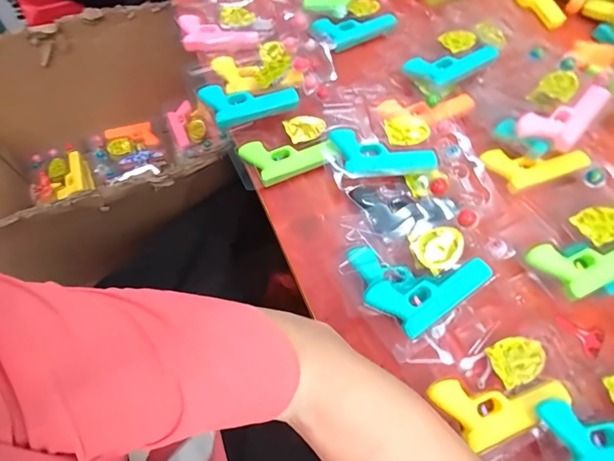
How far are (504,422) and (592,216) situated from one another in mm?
241

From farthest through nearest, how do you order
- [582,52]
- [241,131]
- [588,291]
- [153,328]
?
[582,52]
[241,131]
[588,291]
[153,328]

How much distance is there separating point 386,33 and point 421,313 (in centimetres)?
43.2

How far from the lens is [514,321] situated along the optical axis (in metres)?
0.394

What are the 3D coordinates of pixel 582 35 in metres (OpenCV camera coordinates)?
(0.430, -0.306, 0.628)

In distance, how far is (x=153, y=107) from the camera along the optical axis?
3.079 ft

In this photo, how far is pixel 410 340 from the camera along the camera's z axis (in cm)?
37.7

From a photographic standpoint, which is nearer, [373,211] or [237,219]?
[373,211]

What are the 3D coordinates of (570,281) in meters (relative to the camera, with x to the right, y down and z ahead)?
(0.261, 0.051, 0.399)

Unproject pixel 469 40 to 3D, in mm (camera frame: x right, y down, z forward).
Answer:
(228, -268, 555)

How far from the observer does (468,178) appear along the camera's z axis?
47.0cm

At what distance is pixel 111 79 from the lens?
848 millimetres

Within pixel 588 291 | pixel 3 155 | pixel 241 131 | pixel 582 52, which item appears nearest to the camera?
pixel 588 291

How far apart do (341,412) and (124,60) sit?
89.6 centimetres

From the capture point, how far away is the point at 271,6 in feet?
1.971

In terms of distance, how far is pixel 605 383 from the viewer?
358 mm

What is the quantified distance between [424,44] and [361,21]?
0.333 feet

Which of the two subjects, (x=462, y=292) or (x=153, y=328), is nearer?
(x=153, y=328)

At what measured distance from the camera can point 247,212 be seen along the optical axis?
22.81 inches

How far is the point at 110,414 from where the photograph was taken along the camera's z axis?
0.157 metres

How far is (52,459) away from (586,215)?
504mm

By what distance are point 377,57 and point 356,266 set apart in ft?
1.110

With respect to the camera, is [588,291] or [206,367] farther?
[588,291]
